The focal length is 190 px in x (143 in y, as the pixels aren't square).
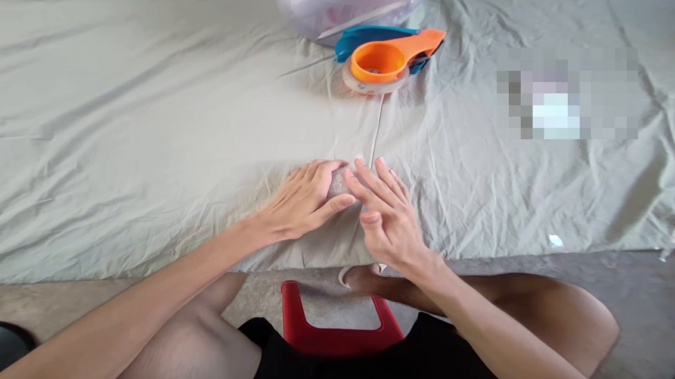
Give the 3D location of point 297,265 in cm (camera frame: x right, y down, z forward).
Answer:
(-5.8, 14.4, 27.0)

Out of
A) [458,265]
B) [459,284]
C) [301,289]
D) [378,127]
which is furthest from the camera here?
[458,265]

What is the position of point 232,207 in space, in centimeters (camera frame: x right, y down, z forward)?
(-15.7, 3.7, 26.0)

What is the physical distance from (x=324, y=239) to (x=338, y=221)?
0.131 feet

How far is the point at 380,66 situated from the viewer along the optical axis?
31.8 centimetres

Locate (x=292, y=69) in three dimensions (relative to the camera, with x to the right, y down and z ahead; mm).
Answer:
(-78, -273, 302)

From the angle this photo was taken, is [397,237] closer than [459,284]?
Yes

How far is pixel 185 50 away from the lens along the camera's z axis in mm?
262

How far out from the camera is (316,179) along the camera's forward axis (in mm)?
225

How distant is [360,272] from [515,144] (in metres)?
0.62

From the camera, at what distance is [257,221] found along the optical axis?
0.22m

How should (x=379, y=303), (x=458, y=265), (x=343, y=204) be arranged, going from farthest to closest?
(x=458, y=265) > (x=379, y=303) > (x=343, y=204)

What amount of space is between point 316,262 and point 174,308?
0.547 feet

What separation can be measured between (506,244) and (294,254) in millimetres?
325

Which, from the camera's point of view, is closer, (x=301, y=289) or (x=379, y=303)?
(x=379, y=303)

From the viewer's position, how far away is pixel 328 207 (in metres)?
0.21

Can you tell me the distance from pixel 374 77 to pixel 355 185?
0.732 feet

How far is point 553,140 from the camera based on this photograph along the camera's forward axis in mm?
379

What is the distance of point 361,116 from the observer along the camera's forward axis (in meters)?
0.31

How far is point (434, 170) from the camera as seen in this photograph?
0.33 meters

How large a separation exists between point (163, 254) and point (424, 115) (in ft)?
1.62

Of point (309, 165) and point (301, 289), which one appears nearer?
point (309, 165)

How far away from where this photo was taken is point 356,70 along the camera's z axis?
0.27 m
